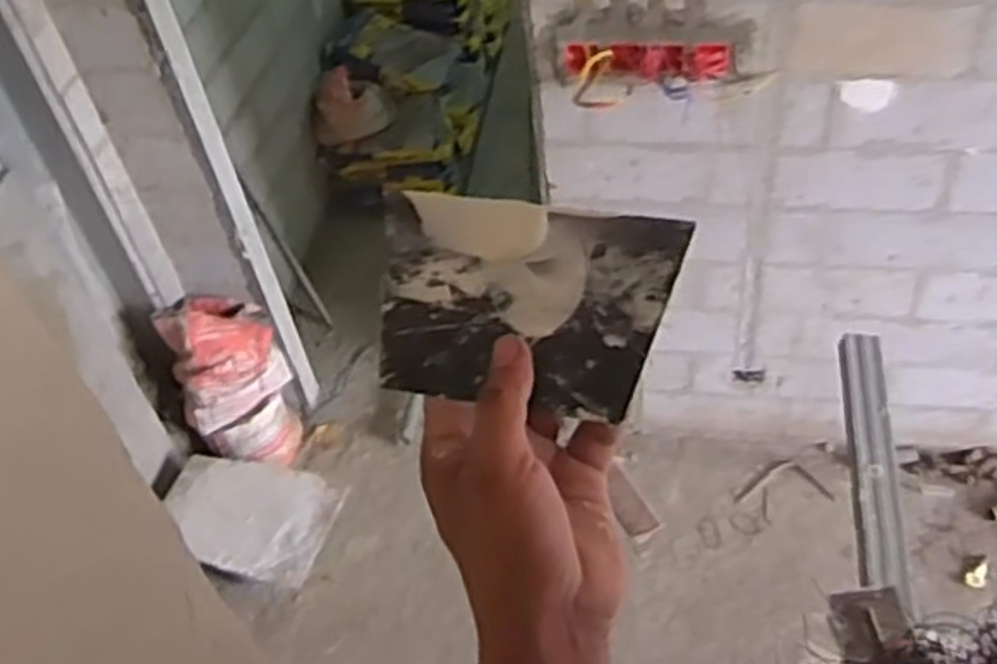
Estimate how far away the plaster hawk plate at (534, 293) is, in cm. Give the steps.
Endpoints: (382, 281), (665, 314)
True size ≈ 13.2 cm
Size in pixels = sqrt((665 - 382)^2 + (314 - 281)^2) = 285 px
Focal length ≈ 980 px
Depth = focal length * true size / size in pixels = 980 * 13.2 / 285 = 45.4 cm
